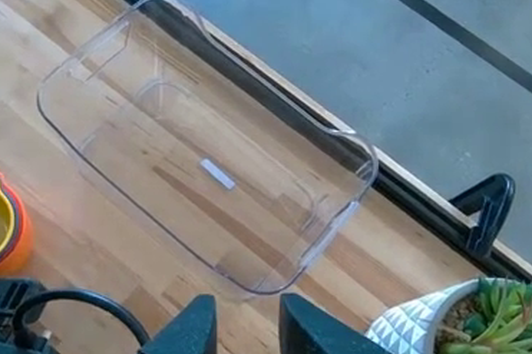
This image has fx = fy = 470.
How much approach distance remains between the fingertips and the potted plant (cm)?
~16.8 centimeters

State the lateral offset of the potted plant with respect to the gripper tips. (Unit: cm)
right by 17.1 centimeters

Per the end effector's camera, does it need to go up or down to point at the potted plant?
down

